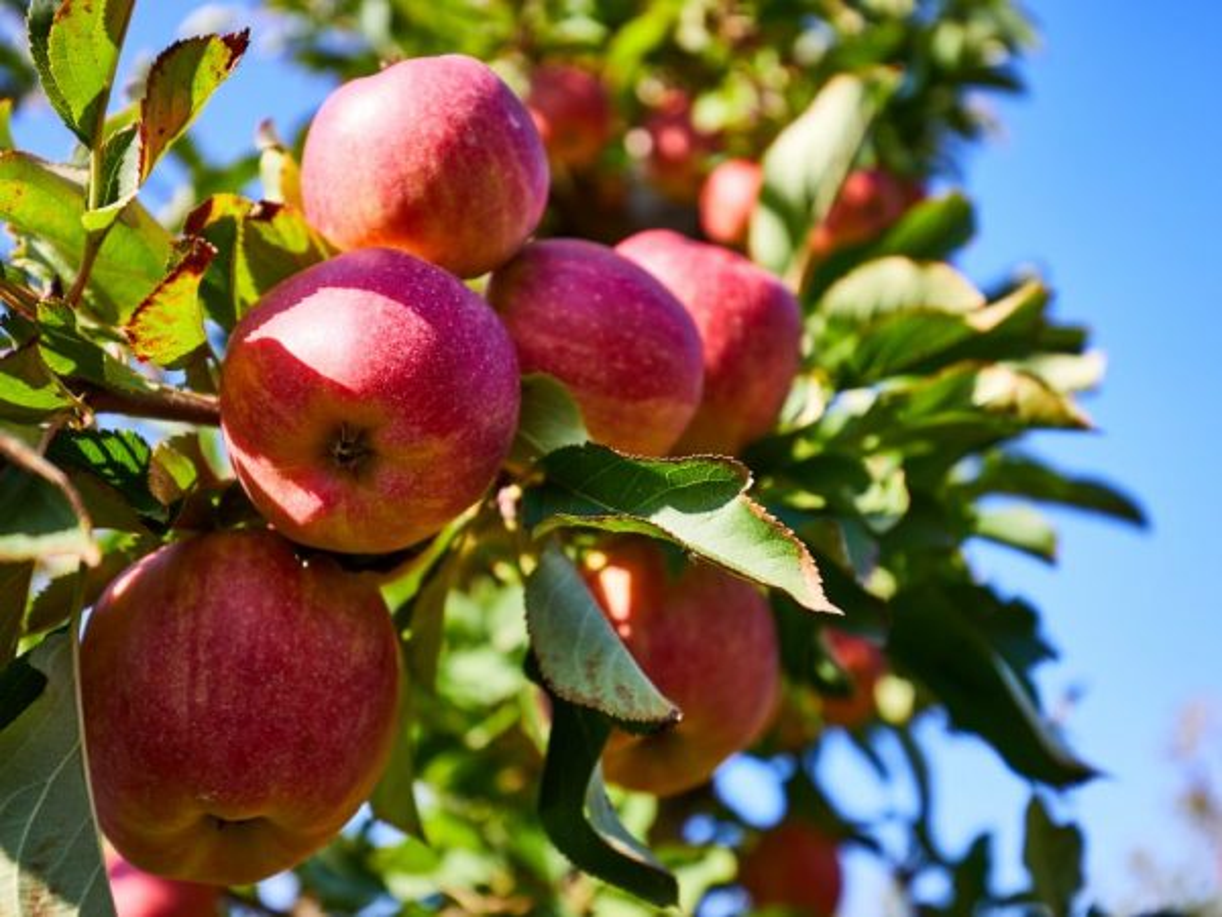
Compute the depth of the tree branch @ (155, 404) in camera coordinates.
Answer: 51.9 cm, roughly.
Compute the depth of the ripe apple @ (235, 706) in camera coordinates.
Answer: 49.4 cm, roughly.
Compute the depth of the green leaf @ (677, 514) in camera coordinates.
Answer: 48.0 cm, roughly.
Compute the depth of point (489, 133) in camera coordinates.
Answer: 54.9 cm, roughly.
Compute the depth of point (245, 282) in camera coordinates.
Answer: 53.9 cm, roughly.
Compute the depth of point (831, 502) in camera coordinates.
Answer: 61.1 cm, roughly.
